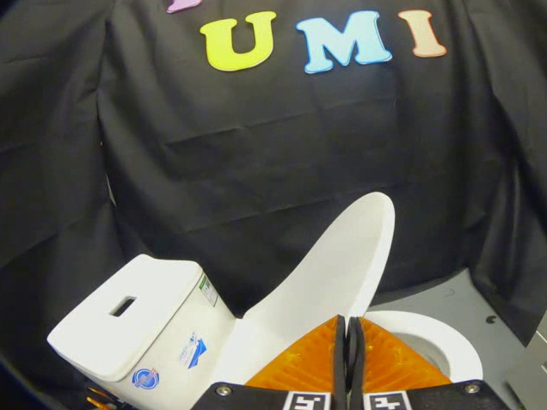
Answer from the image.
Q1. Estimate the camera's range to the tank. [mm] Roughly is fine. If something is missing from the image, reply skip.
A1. 385

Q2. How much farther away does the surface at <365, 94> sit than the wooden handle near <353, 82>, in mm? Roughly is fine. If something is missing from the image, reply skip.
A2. skip

